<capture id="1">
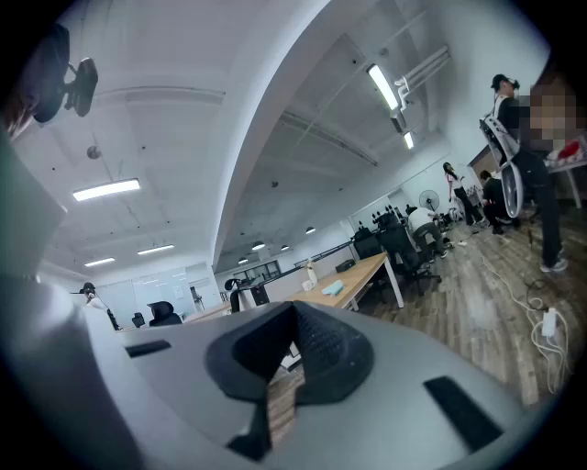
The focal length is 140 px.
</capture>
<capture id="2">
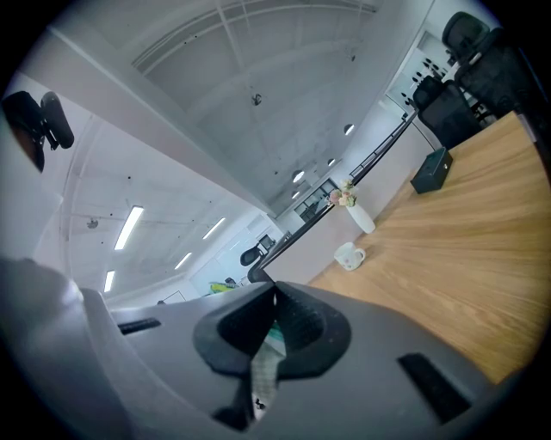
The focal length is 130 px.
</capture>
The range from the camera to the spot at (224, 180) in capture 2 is 5.8 feet.
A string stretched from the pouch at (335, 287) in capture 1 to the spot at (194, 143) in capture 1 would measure 10.3 feet.
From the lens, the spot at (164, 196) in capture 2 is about 9.0 feet away.
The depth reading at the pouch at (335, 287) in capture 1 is 3.2 feet.
